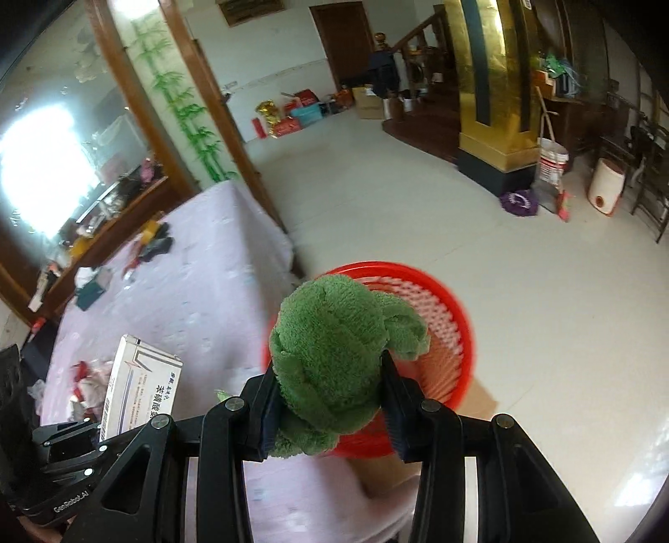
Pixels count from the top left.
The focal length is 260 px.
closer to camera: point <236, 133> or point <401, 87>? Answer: point <236, 133>
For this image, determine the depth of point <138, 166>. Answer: 75.5cm
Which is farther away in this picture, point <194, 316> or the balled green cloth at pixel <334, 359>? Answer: point <194, 316>
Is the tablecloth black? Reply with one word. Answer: No
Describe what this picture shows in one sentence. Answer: A black gripper holds a bunched green cloth in front of a red plastic basket, beside a table with a pale cloth in a room with a shiny light floor and a staircase.
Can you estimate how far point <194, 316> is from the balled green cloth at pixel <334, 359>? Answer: 34.8cm
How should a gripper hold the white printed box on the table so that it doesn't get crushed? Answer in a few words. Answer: Grip its sides gently
